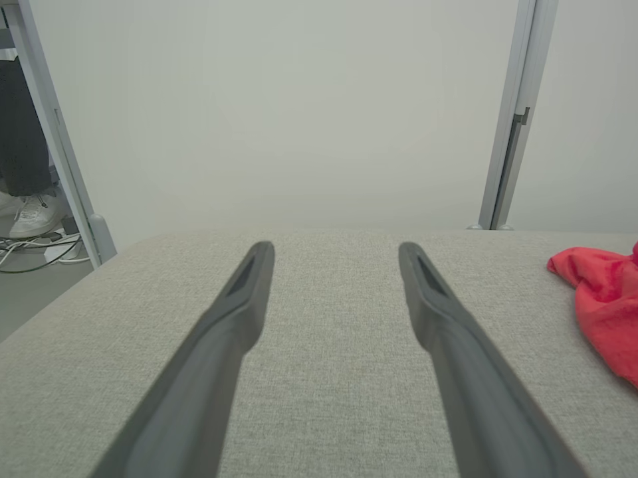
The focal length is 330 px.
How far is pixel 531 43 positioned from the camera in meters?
0.553

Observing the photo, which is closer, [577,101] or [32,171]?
[577,101]

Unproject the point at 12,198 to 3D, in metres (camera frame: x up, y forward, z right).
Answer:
(0.175, 1.464, -1.326)

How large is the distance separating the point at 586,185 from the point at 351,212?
0.521 metres

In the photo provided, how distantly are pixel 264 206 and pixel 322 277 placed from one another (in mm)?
479

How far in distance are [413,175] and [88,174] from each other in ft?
2.579

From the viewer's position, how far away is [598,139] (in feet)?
1.979

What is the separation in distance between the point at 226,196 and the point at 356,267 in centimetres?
52.6

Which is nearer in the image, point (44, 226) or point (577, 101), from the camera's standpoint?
point (577, 101)

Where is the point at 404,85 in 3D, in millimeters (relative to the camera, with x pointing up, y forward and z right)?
(303, 619, 169)

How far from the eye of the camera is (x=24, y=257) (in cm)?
122.0

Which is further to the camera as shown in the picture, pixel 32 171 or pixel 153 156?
pixel 32 171

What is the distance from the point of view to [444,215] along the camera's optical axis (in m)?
0.731

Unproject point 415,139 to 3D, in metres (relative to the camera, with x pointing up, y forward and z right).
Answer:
(0.210, 0.664, 0.204)

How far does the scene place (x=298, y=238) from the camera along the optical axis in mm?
449

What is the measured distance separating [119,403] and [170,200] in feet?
2.188

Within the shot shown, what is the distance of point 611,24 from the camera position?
1.677 ft

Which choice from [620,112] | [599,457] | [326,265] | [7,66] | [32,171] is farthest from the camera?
[32,171]

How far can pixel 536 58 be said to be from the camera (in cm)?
56.2

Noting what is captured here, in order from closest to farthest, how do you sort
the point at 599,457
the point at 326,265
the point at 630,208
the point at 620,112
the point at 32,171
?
the point at 599,457 < the point at 326,265 < the point at 620,112 < the point at 630,208 < the point at 32,171

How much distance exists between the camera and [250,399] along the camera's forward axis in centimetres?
23.1

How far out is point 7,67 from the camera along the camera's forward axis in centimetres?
116.8

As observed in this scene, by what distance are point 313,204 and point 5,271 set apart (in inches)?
44.50
